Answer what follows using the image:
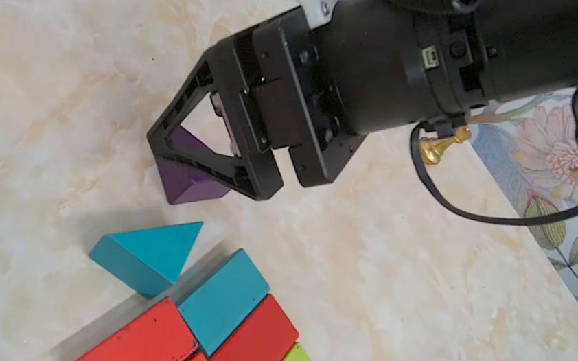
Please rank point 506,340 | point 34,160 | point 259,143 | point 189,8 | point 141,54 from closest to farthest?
1. point 259,143
2. point 34,160
3. point 141,54
4. point 189,8
5. point 506,340

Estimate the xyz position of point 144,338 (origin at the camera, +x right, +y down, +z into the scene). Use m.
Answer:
(-0.071, 0.072, 0.213)

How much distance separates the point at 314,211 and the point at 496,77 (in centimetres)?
19.9

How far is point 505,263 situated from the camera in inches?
20.66

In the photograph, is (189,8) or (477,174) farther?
(477,174)

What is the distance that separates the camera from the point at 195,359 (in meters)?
0.228

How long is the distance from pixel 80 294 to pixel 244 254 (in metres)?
0.099

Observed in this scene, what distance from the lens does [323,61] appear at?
0.653 feet

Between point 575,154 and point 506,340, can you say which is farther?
point 575,154

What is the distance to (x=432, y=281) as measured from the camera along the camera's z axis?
42.4 centimetres

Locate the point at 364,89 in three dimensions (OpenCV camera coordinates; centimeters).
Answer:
(2.7, -3.3, 19.3)

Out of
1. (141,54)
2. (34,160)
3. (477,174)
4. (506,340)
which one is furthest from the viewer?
(477,174)

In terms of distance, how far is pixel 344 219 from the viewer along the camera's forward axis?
380 mm

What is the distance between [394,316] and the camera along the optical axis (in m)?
0.370

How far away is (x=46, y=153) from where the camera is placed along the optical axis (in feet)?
0.764

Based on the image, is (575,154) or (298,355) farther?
(575,154)

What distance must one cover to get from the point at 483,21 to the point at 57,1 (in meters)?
0.248

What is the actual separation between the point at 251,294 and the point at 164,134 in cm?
10.0

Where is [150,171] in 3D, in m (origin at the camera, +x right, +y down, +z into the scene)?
(-0.087, -0.005, 0.274)

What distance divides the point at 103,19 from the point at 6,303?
0.629ft

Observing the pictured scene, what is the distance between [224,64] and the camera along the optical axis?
189 mm

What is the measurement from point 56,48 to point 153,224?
11.9cm

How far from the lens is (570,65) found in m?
0.168
